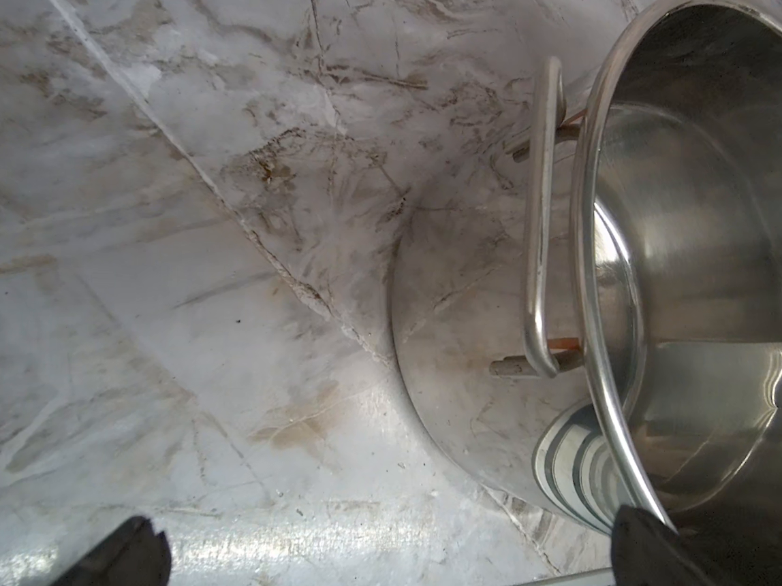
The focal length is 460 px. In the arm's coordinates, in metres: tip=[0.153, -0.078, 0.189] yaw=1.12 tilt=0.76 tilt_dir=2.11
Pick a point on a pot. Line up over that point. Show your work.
Pot: at (736, 206)
Spot straight below the gripper: (238, 419)
Error right in the image ≈ 0.295 m
Error up in the image ≈ 0.121 m
Image right, in the arm's axes = (cos(yaw), sin(yaw)) = (cos(1.12), sin(1.12)) = (0.436, 0.900)
Image up, in the arm's axes = (-sin(yaw), cos(yaw)) = (-0.900, 0.436)
Move = error right * image right + error up * image up = 0.295 * (0.436, 0.900) + 0.121 * (-0.900, 0.436) = (0.020, 0.318) m
New position = tip + move = (0.153, -0.078) + (0.020, 0.318) = (0.173, 0.240) m
Length of the move = sqrt(0.020^2 + 0.318^2) = 0.319 m
Already lined up (within 0.02 m)? 0.319 >= 0.02, so no
